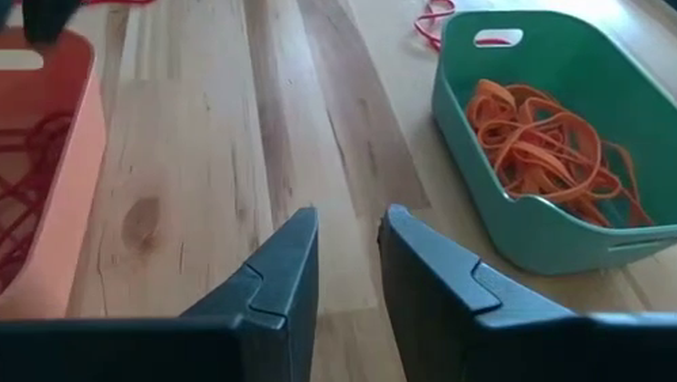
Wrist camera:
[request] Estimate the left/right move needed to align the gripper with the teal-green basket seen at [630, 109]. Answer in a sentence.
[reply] Seen from the wrist camera, the teal-green basket seen at [630, 109] is offset from the fingertips by 6.6 inches right.
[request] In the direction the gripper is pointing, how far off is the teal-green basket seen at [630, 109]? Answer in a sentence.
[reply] The remaining forward travel before the fingers are even with the teal-green basket seen at [630, 109] is 5.6 inches.
